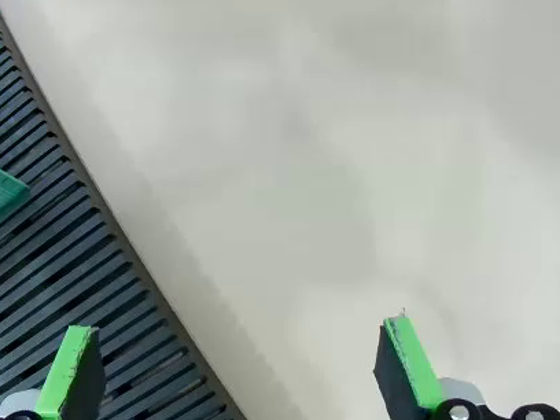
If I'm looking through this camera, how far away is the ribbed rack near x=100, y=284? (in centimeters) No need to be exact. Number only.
23
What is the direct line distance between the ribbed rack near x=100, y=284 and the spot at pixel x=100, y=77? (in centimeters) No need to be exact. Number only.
12
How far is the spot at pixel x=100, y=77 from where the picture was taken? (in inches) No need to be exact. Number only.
10
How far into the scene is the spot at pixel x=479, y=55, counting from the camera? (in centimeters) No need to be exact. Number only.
25
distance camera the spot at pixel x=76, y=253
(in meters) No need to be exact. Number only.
0.23
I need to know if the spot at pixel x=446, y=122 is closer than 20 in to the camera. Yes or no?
yes
